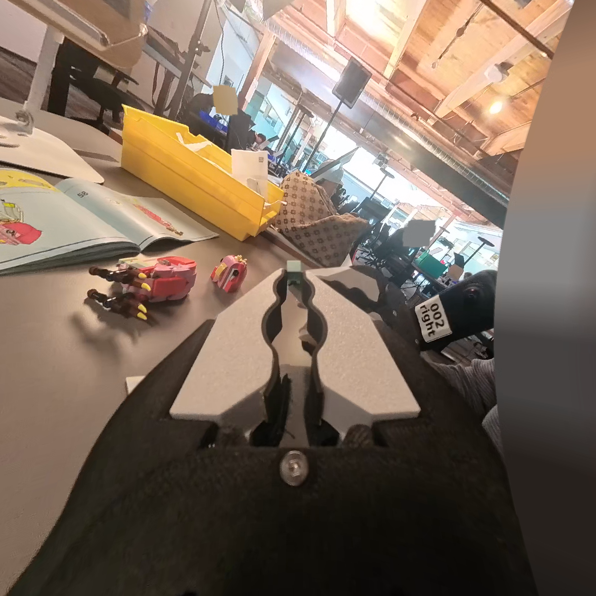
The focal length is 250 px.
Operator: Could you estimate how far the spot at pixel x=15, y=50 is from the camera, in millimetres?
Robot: 3197 millimetres
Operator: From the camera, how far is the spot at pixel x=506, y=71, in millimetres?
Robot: 2989 millimetres
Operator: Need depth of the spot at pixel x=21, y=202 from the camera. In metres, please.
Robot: 0.224 metres
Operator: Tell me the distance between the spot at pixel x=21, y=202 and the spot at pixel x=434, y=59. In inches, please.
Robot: 236.9 inches
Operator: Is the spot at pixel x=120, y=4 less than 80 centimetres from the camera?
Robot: yes
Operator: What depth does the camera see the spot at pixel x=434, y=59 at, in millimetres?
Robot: 4119 millimetres
